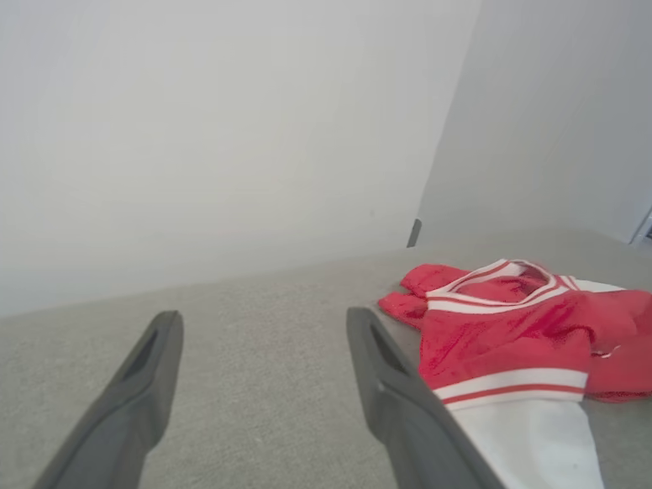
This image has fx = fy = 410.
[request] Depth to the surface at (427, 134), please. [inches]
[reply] 27.7 inches
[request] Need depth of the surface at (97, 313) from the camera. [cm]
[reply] 33.6 centimeters
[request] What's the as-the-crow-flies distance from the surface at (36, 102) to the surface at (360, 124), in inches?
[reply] 16.5 inches
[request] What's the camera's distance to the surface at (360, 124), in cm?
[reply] 63.1 centimeters
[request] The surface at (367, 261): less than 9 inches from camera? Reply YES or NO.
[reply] NO
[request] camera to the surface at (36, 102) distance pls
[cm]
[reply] 40.5 centimeters
